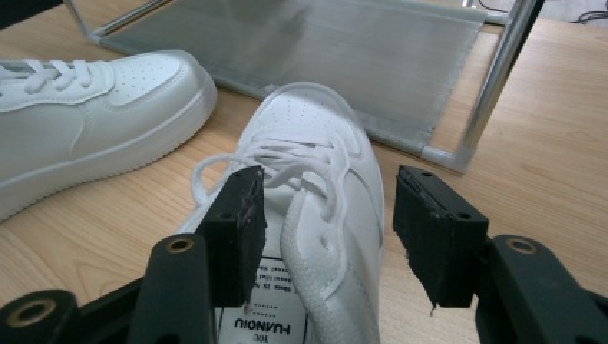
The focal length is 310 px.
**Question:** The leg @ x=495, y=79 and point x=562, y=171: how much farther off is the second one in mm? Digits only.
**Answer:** 58

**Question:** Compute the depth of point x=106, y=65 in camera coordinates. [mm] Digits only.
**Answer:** 248

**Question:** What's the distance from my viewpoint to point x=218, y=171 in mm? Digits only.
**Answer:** 258

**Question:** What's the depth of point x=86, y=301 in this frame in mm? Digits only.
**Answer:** 197

